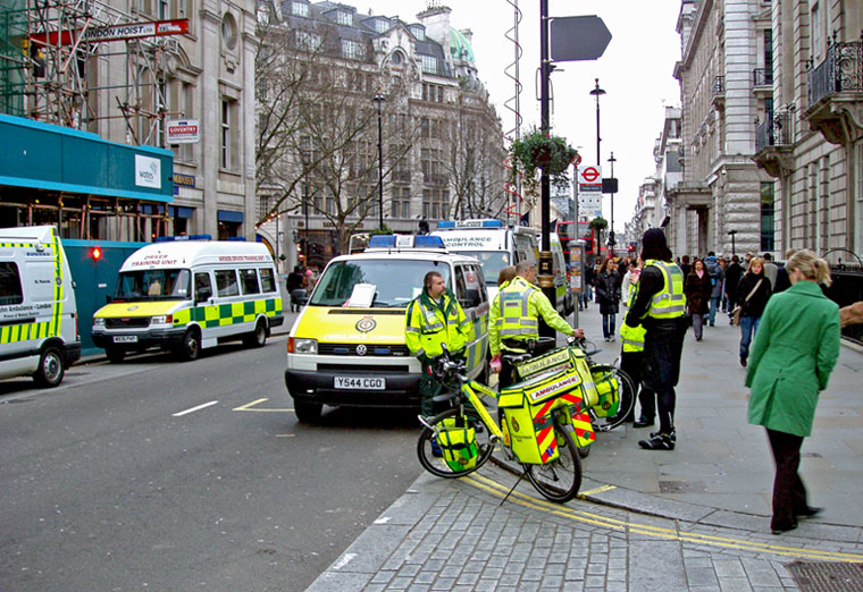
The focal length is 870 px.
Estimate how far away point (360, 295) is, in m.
9.95
